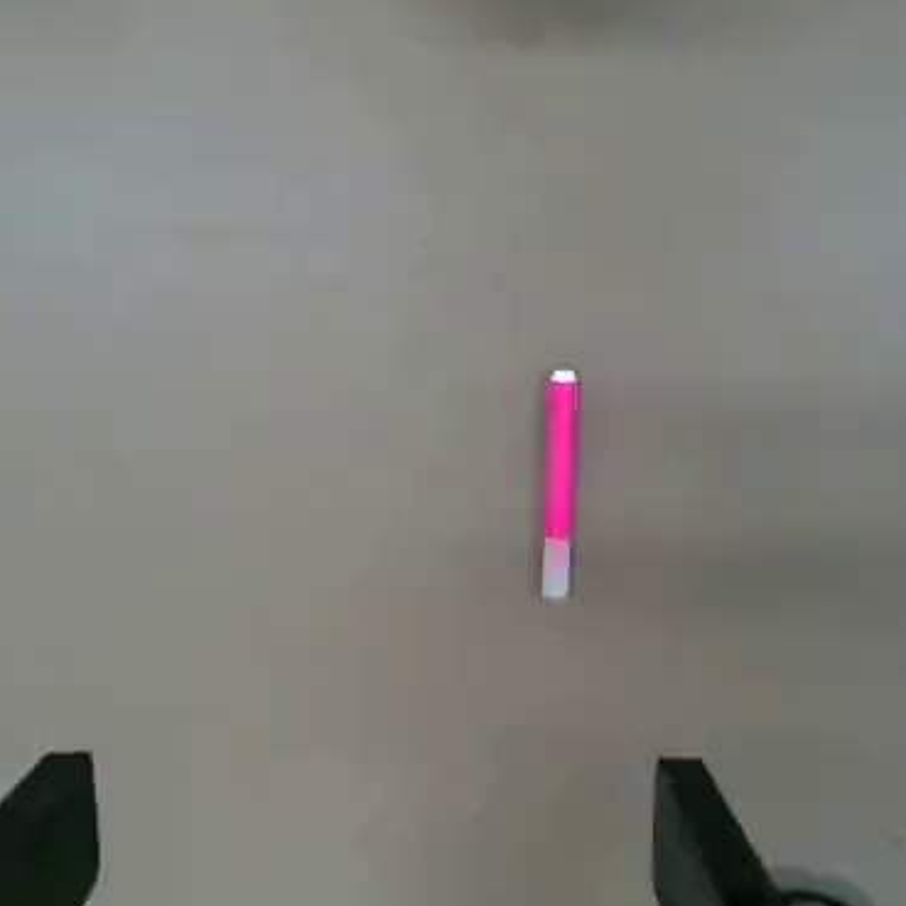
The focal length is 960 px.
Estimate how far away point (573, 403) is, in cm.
53.4
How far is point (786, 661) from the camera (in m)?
0.569
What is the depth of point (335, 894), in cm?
60.4
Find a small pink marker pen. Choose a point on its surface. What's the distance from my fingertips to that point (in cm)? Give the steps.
Where the fingertips would meet: pixel (381, 772), depth: about 15.6 cm
Small pink marker pen: pixel (561, 386), depth: about 53.3 cm
Ahead = object depth - fingertip depth = 53.3 - 15.6 = 37.7 cm
Right of the fingertips: about 8.0 cm
Down from the fingertips: about -9.3 cm
Distance = sqrt(ahead^2 + right^2 + down^2) = sqrt(37.7^2 + 8.0^2 + (-9.3)^2) = 39.6 cm
